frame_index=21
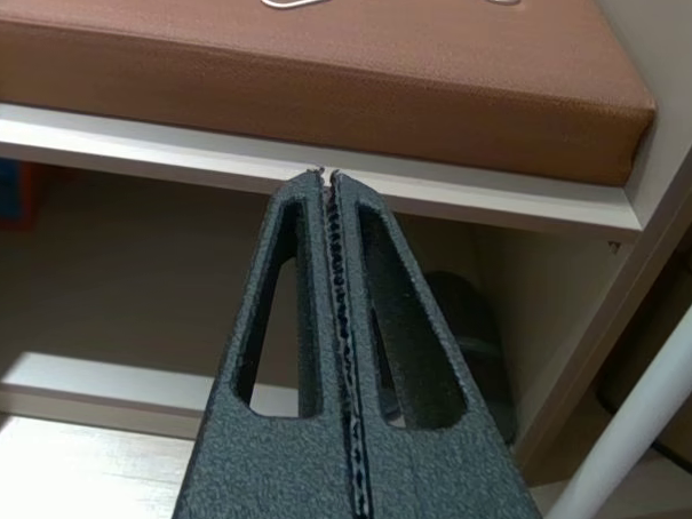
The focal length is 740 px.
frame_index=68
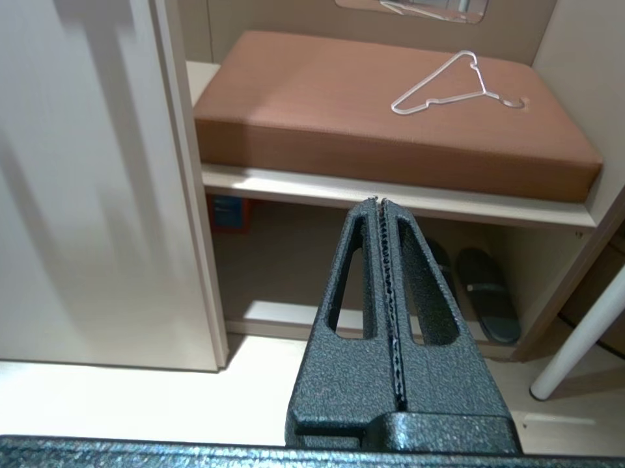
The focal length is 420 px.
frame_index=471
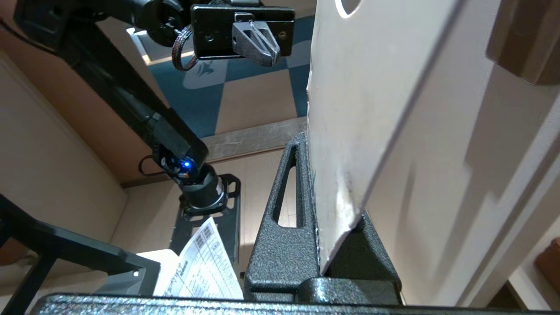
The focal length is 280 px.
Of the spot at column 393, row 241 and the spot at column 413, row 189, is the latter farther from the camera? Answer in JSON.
{"result": false}

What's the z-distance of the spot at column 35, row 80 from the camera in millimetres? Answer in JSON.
{"result_mm": 1126}

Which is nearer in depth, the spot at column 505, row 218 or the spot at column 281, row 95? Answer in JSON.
{"result": "spot at column 505, row 218"}

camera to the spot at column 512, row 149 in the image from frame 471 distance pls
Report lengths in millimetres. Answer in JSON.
{"result_mm": 303}

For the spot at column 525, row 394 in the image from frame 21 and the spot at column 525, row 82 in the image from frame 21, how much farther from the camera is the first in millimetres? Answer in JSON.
{"result_mm": 223}

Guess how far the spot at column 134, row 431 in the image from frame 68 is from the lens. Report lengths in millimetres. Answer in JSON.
{"result_mm": 802}

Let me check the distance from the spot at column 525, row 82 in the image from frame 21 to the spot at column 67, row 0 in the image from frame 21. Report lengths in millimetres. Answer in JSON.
{"result_mm": 401}

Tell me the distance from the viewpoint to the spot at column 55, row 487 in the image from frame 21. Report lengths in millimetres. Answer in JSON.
{"result_mm": 821}

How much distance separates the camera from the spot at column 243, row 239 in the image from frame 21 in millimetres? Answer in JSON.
{"result_mm": 1072}

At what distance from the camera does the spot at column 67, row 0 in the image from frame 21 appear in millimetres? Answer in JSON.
{"result_mm": 612}

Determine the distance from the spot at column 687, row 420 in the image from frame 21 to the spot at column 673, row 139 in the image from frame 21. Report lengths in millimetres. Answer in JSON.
{"result_mm": 485}

